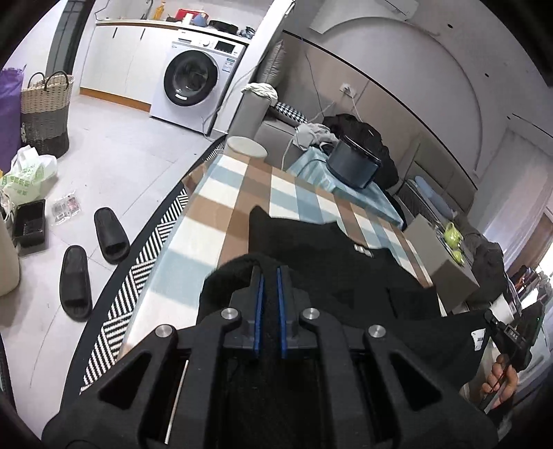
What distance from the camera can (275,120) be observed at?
1.614m

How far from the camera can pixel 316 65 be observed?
5.703 ft

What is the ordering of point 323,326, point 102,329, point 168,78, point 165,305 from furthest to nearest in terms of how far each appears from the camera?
point 168,78 > point 102,329 > point 165,305 > point 323,326

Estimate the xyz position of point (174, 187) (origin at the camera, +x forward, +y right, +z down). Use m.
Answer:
(1.174, -0.557, -0.209)

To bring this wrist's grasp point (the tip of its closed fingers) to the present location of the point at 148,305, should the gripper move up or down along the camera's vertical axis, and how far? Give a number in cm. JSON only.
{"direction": "down", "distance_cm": 5.5}

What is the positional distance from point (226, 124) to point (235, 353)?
196.3 centimetres

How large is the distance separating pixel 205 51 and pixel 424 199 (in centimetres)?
278.5

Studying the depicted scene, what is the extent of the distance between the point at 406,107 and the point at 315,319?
9.073 ft

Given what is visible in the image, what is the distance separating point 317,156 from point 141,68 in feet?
6.385

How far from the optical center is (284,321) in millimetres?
77

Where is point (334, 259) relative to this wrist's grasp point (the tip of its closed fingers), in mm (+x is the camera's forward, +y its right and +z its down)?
(236, 121, 33)

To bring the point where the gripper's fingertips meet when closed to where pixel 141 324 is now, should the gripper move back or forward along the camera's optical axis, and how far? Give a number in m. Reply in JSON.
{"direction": "forward", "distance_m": 0.039}

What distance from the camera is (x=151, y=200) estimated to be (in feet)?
3.322

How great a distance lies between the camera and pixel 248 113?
1.402 m

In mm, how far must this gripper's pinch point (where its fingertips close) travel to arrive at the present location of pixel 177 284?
147

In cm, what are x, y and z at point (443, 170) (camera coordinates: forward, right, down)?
(214.9, 247.9, -71.9)

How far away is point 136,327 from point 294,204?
1.288ft

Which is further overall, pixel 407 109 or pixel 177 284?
pixel 407 109

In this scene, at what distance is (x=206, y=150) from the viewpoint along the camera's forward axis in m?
1.647

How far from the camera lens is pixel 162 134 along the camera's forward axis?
158.0cm

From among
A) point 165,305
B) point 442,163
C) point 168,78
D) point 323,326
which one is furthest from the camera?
point 442,163

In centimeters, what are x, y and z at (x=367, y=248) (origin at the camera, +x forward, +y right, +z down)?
(46.2, 23.7, 6.3)

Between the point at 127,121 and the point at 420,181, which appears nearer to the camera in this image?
the point at 127,121

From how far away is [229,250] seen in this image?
0.300m

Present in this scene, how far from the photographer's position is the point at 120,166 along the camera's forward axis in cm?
107.7

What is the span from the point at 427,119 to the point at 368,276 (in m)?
2.715

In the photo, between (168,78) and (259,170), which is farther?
(168,78)
